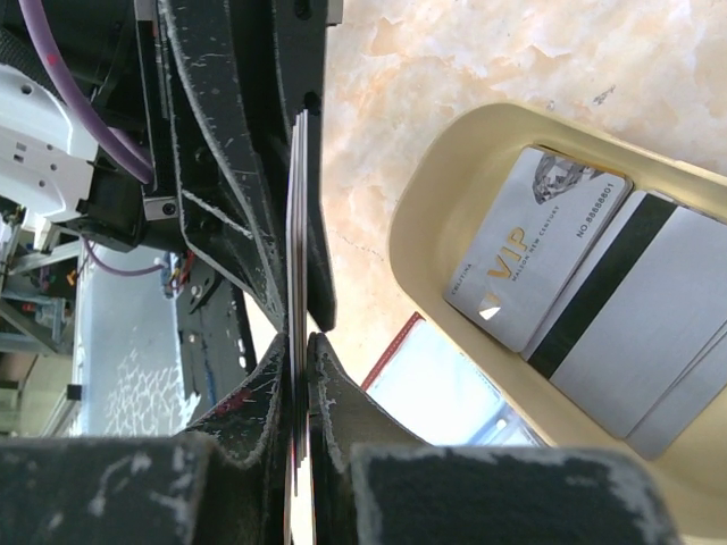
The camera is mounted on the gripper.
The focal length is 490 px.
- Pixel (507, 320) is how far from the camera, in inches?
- 9.2 inches
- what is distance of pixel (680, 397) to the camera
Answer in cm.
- 18.4 centimetres
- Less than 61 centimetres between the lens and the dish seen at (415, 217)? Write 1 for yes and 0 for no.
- 1
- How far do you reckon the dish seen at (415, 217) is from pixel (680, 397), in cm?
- 13.8 centimetres
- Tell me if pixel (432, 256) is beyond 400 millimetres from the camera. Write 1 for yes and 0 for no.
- 0
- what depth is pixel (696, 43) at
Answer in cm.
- 21.1 centimetres
